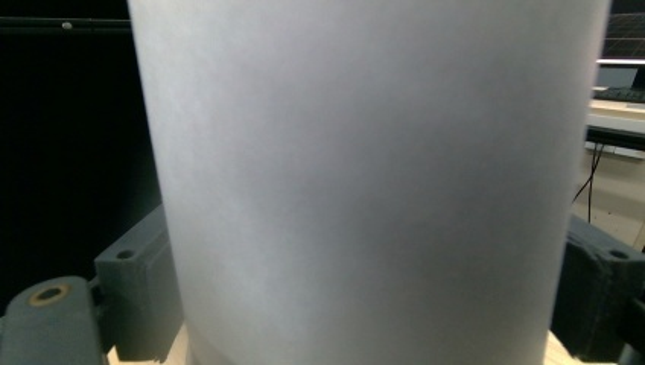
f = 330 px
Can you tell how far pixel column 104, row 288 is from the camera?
2.6 inches
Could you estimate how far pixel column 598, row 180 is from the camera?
49.6 inches
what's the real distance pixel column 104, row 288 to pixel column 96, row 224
50.1 inches
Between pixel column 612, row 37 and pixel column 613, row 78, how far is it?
7.7 inches
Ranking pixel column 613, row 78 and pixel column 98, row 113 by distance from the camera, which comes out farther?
pixel column 613, row 78
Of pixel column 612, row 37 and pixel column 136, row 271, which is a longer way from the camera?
pixel column 612, row 37
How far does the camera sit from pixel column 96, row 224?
43.7 inches
